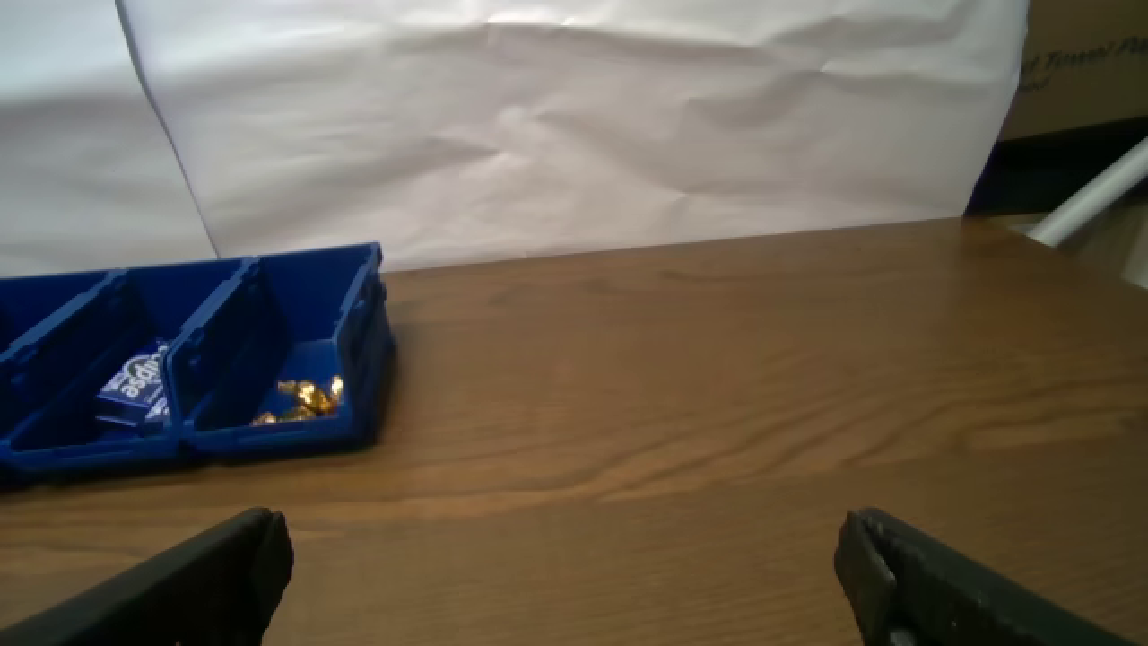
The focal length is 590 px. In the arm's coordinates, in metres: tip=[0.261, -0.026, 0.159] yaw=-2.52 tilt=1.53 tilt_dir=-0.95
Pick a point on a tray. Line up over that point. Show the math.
Tray: at (200, 350)
Where the gripper would land: below the image
Gap right in the image: about -0.235 m
Gap up in the image: about 0.222 m
Image right, in the arm's axes = (cos(yaw), sin(yaw)) = (cos(-2.52), sin(-2.52)) = (-0.813, -0.582)
Image up, in the arm's axes = (-sin(yaw), cos(yaw)) = (0.582, -0.813)
Move = gap right * image right + gap up * image up = -0.235 * (-0.813, -0.582) + 0.222 * (0.582, -0.813) = (0.320, -0.044) m
New position = tip + move = (0.261, -0.026) + (0.320, -0.044) = (0.581, -0.070) m
Distance to move = sqrt(0.320^2 + (-0.044)^2) = 0.323 m
Already lined up (within 0.02 m)? 0.323 >= 0.02, so no
